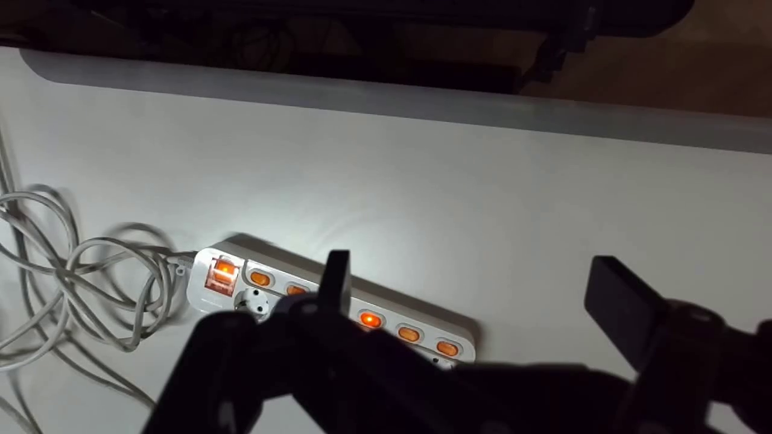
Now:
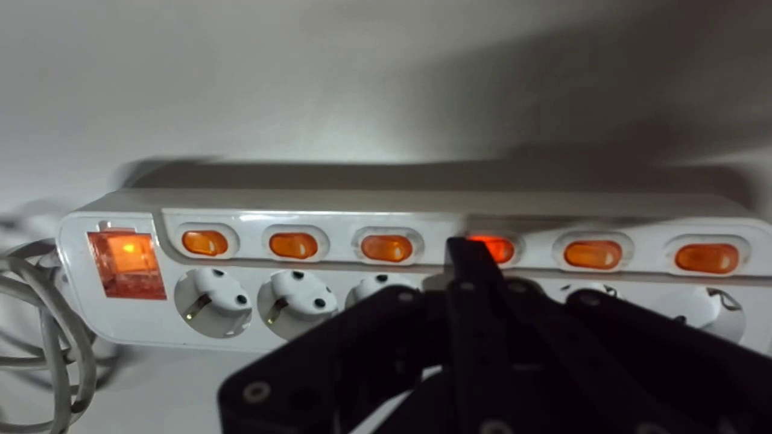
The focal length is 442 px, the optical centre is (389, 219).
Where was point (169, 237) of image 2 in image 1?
[246, 271]
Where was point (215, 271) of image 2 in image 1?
[255, 291]
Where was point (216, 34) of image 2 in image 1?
[297, 199]
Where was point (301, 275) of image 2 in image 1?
hidden
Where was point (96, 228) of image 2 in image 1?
[217, 257]
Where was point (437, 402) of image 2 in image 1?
on the gripper
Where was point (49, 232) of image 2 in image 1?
[175, 245]
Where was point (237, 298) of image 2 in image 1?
[258, 307]
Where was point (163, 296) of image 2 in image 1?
[230, 295]
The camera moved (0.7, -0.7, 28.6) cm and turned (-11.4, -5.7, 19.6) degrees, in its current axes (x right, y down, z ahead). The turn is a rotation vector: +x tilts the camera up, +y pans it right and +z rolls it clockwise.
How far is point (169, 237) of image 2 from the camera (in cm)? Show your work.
Same point in image 1: (246, 271)
Lens distortion: small
Without the rotation = (246, 271) rotated by (11.4, 5.7, -19.6) degrees = (304, 220)
Parallax in x = 304 - 169 = 135 px
Pixels from centre = 304 - 389 = -85 px
Depth = (focal length * move right - pixels from centre * move ahead) / parallax = (442 * 0.7 - (-85) * 28.6) / 135 = (309.4 - (-2431)) / 135 = 2740.4 / 135 = 20.3 cm
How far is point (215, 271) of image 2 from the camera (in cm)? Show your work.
Same point in image 1: (255, 291)
Lens distortion: small
Without the rotation = (255, 291) rotated by (11.4, 5.7, -19.6) degrees = (319, 235)
Parallax in x = 319 - 215 = 104 px
Pixels from centre = 319 - 389 = -70 px
Depth = (focal length * move right - pixels from centre * move ahead) / parallax = (442 * 0.7 - (-70) * 28.6) / 104 = (309.4 - (-2002)) / 104 = 2311.4 / 104 = 22.2 cm
